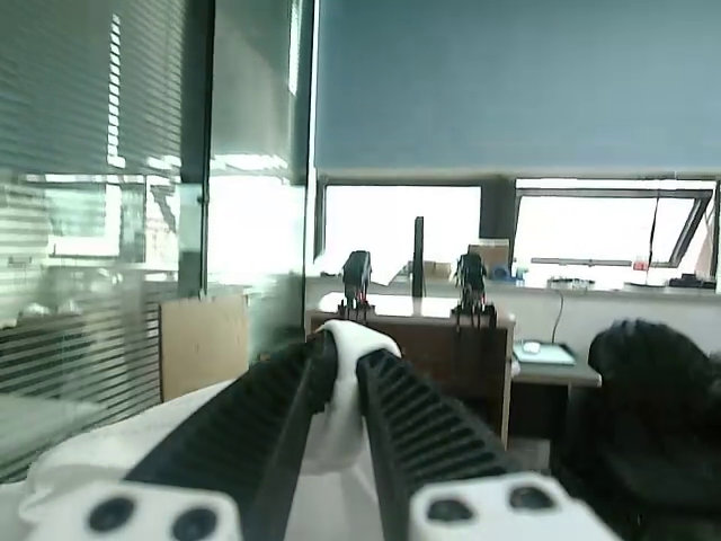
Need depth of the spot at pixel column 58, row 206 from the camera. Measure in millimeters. 1054mm.
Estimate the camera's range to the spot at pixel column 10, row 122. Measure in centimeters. 94.0cm.
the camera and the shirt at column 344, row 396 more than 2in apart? Yes.
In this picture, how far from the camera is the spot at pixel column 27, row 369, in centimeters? 98.5cm.
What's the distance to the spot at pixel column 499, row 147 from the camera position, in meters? 2.158m.
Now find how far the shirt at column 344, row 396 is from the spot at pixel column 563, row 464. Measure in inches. 90.5in.
